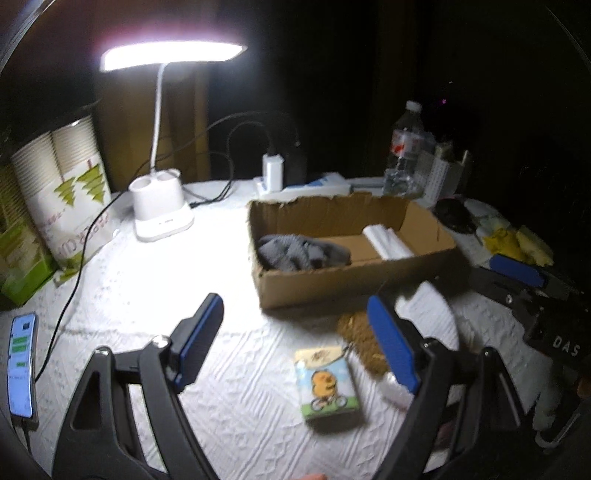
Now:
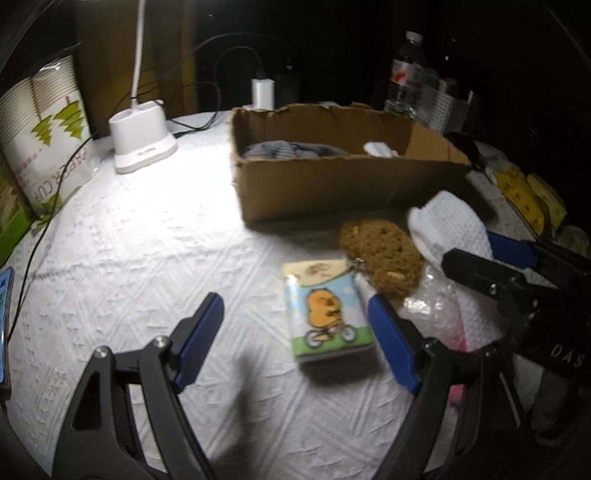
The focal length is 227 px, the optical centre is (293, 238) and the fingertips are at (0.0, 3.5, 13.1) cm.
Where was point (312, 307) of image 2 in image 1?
[316, 383]
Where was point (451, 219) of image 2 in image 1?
[427, 314]
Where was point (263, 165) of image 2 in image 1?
[279, 277]
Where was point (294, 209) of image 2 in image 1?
[302, 301]
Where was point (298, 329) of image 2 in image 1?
[306, 399]
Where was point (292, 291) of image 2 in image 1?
[301, 372]
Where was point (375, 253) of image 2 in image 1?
[364, 340]
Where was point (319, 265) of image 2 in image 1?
[322, 352]
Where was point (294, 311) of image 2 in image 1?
[303, 385]
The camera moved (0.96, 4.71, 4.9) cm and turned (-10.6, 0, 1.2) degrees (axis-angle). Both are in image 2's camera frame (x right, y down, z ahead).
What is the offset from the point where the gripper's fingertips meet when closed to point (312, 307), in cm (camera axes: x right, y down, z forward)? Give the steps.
Match in image 1: (316, 383)
Lens distortion: too large to triangulate
Estimated depth ≈ 12.5 cm
Right of the camera ≈ 1.1 cm
Down from the camera ≈ 4.0 cm
From the fingertips = (right, down, depth) - fingertips = (1.1, 4.0, 12.5) - (0.0, 3.5, 13.1) = (1.1, 0.5, -0.6) cm
Would closing now pinch that exact spot? yes
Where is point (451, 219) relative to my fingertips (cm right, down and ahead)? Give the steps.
Match in image 1: (427, 314)
Lens distortion: too large to triangulate
Estimated depth ≈ 12.8 cm
Right of the camera ≈ 10.9 cm
Down from the camera ≈ -1.3 cm
From the fingertips = (right, down, depth) - fingertips = (10.9, -1.3, 12.8) - (0.0, 3.5, 13.1) = (10.9, -4.8, -0.3) cm
Would closing now pinch that exact spot? no
